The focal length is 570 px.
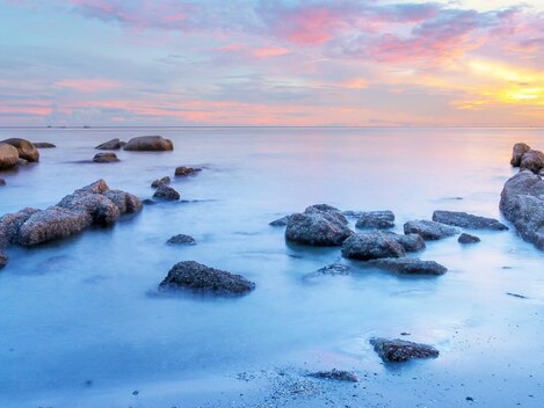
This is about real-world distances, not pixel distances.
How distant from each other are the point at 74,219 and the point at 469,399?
954cm

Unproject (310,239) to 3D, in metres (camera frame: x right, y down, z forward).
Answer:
(0.76, 0.70, 11.25)

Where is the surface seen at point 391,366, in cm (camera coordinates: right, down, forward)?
(121, 165, 572)

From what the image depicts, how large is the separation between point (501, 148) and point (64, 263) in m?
52.3

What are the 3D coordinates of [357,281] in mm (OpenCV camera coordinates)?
(1335, 1200, 8782)

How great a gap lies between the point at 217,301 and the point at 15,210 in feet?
35.3

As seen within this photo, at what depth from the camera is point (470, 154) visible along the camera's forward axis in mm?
45695

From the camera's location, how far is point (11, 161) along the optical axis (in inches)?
1127

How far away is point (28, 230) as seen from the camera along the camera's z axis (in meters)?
11.0

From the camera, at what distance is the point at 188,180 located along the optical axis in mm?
24793

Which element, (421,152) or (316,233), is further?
(421,152)

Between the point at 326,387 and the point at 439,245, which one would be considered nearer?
the point at 326,387

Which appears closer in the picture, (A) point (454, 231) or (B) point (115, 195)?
(A) point (454, 231)

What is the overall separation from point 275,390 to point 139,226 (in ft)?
29.4

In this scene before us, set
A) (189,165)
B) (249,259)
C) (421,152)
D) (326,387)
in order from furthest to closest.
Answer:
(421,152) > (189,165) > (249,259) > (326,387)

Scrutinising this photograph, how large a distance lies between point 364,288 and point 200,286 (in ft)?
8.01

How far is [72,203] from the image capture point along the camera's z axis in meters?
13.3

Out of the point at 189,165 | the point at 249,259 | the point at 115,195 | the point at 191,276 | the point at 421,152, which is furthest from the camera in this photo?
the point at 421,152

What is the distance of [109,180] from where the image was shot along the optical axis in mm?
25036

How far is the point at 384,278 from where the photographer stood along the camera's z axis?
886 cm

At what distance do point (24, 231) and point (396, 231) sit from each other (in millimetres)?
7944

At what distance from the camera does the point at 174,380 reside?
5593mm

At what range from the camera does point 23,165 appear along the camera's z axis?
31.0 metres
